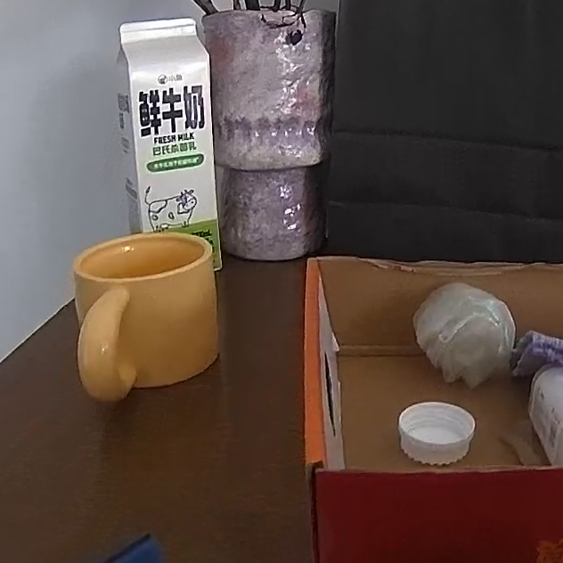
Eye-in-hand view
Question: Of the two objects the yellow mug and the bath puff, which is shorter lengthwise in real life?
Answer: the bath puff

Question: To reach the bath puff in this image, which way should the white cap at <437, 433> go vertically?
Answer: up

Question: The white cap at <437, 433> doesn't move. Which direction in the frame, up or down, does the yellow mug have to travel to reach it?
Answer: down

